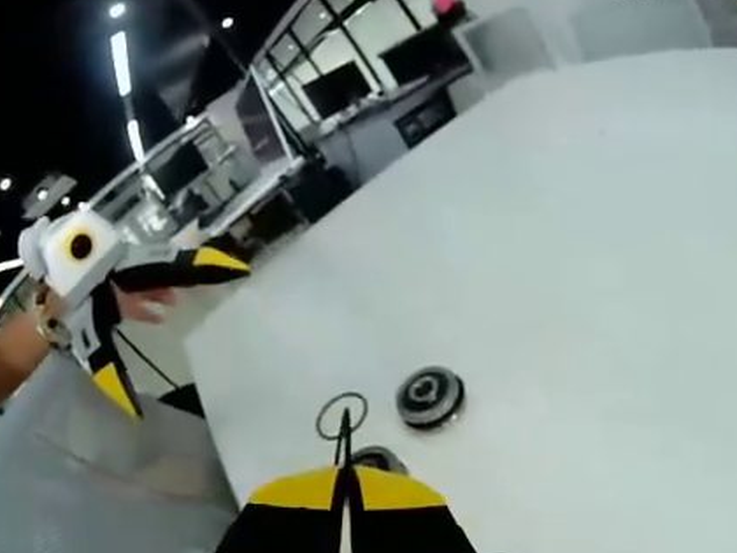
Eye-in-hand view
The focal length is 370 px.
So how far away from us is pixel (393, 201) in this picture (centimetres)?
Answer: 59.8
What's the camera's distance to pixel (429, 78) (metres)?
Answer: 2.240
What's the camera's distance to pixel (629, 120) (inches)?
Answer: 15.7
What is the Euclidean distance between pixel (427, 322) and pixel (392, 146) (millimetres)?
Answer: 2133
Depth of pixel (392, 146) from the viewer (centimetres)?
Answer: 225.5
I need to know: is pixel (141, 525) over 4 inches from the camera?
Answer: yep
